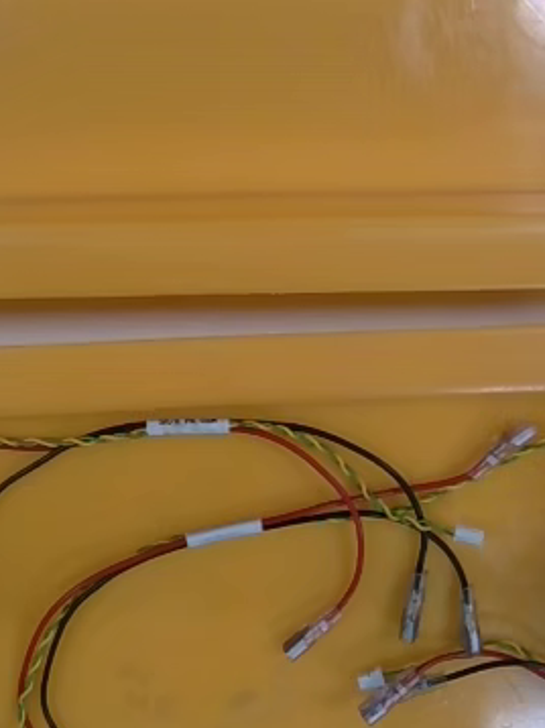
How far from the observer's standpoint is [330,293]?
6.85 inches

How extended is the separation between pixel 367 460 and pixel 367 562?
0.108 feet

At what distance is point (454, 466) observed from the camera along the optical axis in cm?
24.6

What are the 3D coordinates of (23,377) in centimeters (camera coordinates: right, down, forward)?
(-5.1, 0.3, 16.1)

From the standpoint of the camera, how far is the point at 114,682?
0.247 m

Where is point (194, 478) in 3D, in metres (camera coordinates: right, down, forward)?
(-0.023, 0.034, 0.236)

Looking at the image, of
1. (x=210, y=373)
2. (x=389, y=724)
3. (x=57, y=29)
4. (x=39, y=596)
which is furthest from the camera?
(x=389, y=724)

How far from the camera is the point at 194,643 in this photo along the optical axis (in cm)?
24.7

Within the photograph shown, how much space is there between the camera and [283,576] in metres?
0.246

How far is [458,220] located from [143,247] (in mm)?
63

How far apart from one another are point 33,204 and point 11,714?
161 mm

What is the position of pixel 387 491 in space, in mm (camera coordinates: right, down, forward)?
(34, 38, 244)

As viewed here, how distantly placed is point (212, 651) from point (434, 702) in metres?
0.075

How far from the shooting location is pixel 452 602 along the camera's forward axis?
0.255 meters

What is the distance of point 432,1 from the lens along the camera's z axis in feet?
0.717

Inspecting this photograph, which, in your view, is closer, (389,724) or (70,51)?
(70,51)

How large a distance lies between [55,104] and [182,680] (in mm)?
176

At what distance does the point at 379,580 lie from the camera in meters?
0.251

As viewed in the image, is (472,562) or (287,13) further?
(472,562)

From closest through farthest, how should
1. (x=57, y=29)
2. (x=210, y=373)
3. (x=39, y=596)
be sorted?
(x=210, y=373)
(x=57, y=29)
(x=39, y=596)

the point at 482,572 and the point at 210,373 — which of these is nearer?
the point at 210,373

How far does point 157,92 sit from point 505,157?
0.095 meters

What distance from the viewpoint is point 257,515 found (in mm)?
241
